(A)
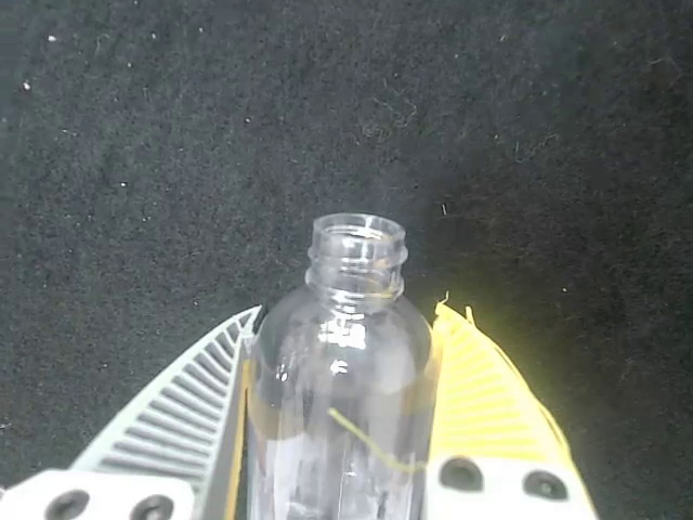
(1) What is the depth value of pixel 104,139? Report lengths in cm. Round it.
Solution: 15 cm
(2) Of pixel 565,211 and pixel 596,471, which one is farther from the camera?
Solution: Pixel 596,471
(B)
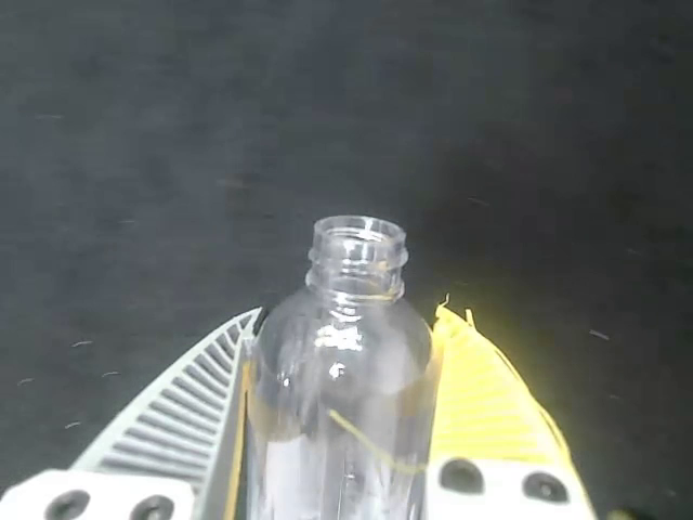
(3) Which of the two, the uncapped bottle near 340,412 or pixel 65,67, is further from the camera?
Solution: Pixel 65,67
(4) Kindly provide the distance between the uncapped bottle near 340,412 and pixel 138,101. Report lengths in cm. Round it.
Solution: 12 cm
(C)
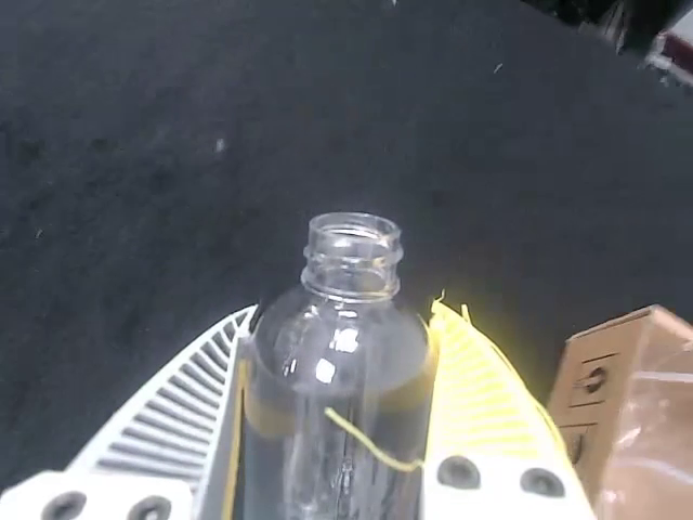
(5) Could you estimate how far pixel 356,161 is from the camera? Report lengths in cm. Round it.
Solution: 25 cm
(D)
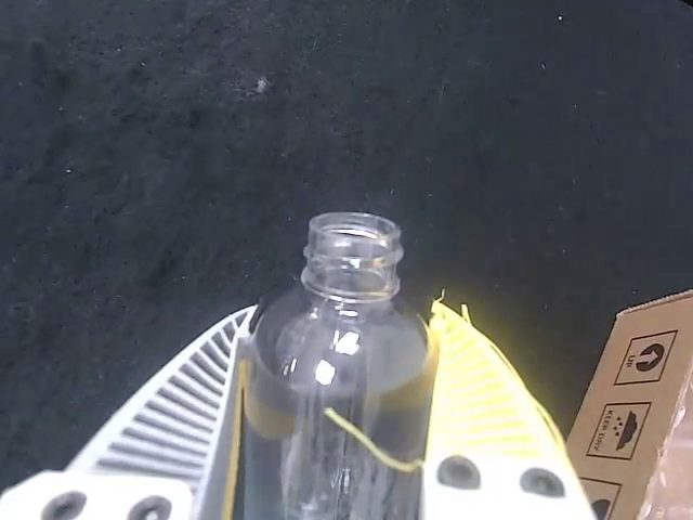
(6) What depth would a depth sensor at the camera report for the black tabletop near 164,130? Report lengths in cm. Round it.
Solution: 20 cm
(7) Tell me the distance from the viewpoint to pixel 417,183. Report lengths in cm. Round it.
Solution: 22 cm
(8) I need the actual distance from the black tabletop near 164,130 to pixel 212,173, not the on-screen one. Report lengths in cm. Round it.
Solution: 3 cm
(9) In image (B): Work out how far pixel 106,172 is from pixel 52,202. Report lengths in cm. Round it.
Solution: 2 cm
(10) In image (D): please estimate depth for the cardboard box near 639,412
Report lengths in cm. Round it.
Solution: 17 cm
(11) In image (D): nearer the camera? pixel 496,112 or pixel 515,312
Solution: Pixel 515,312
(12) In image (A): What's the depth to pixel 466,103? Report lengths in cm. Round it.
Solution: 14 cm
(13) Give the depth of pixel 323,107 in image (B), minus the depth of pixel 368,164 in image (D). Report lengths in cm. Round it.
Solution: -6 cm
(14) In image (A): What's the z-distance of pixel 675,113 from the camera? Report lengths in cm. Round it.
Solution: 13 cm
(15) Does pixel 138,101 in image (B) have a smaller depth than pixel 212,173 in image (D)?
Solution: Yes
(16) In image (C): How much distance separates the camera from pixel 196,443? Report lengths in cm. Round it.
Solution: 9 cm
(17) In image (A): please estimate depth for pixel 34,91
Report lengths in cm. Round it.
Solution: 15 cm
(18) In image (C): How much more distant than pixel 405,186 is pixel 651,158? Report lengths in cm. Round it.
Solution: 5 cm
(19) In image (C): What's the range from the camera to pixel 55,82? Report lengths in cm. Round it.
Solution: 24 cm
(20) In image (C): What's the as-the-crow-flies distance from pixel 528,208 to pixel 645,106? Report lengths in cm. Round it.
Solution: 13 cm
